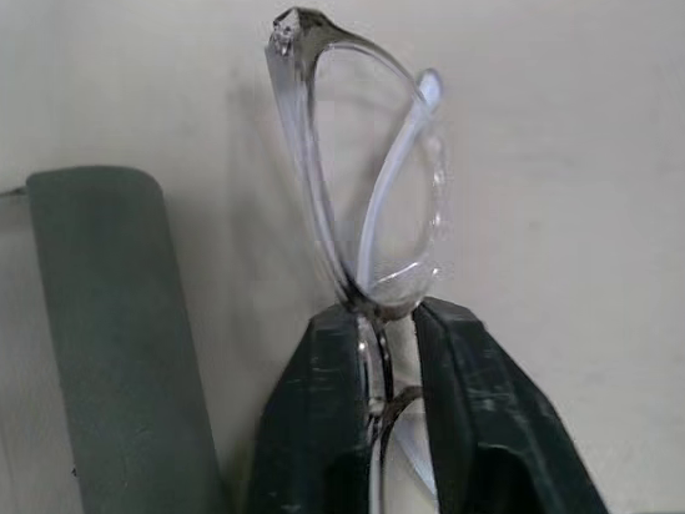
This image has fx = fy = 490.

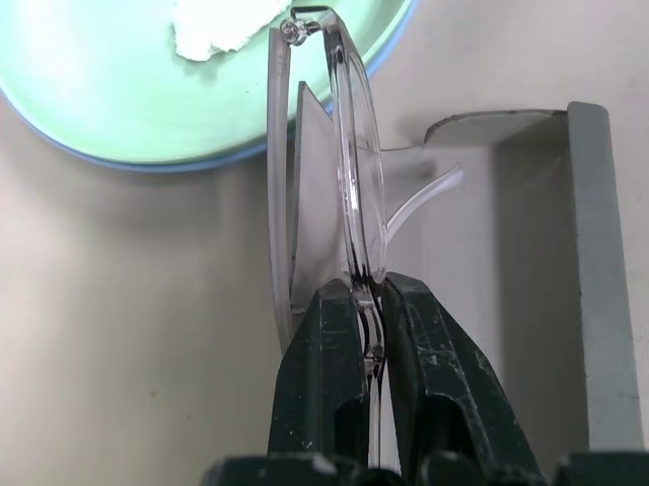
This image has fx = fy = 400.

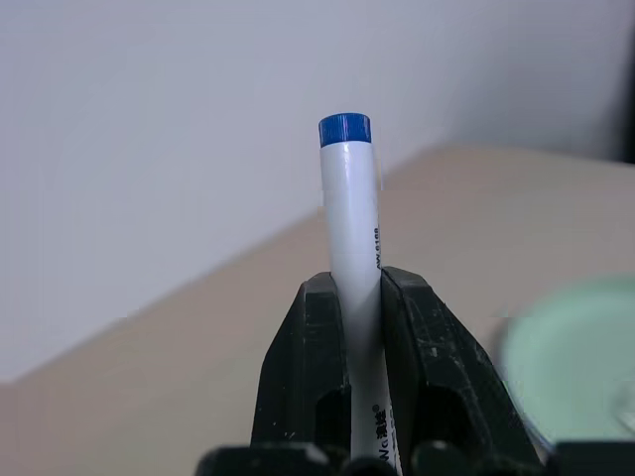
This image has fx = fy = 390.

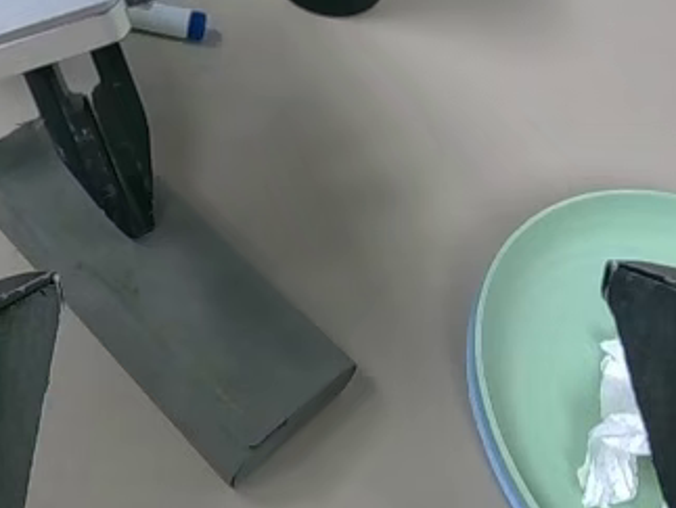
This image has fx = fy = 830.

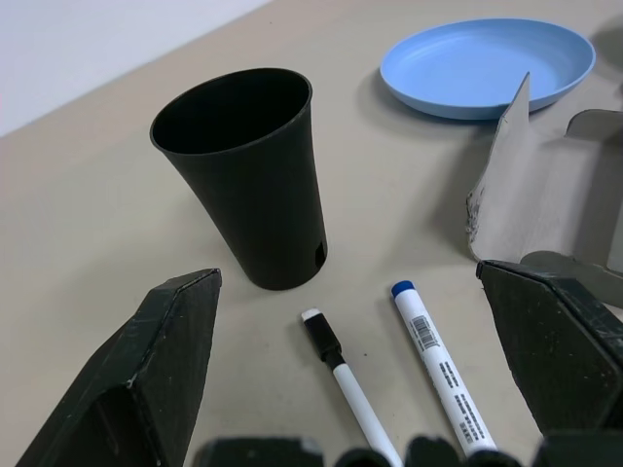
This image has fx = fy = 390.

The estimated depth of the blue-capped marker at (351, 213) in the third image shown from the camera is 3.6 inches.
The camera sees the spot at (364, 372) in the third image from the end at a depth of 3.6 inches.
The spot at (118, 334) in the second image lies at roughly 6.5 inches from the camera.
